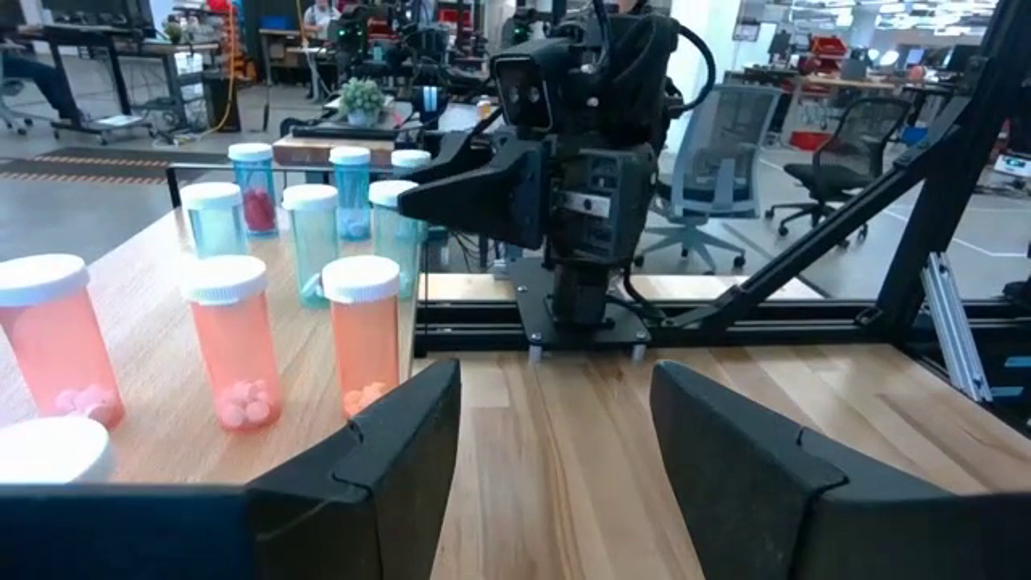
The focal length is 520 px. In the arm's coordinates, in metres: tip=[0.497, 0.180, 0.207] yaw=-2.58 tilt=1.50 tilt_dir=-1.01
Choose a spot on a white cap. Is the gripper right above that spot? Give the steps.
White cap: at (41, 279)
Where the gripper would land: below the image
Error right in the image ≈ -0.161 m
Error up in the image ≈ 0.058 m
Image right, in the arm's axes = (cos(yaw), sin(yaw)) = (cos(-2.58), sin(-2.58)) = (-0.846, -0.533)
Image up, in the arm's axes = (-sin(yaw), cos(yaw)) = (0.533, -0.846)
Move = error right * image right + error up * image up = -0.161 * (-0.846, -0.533) + 0.058 * (0.533, -0.846) = (0.167, 0.037) m
Goal = tip + move = (0.497, 0.180) + (0.167, 0.037) = (0.664, 0.217) m
Length of the move = sqrt(0.167^2 + 0.037^2) = 0.171 m
Lined up (within 0.02 m)? 0.171 >= 0.02, so no
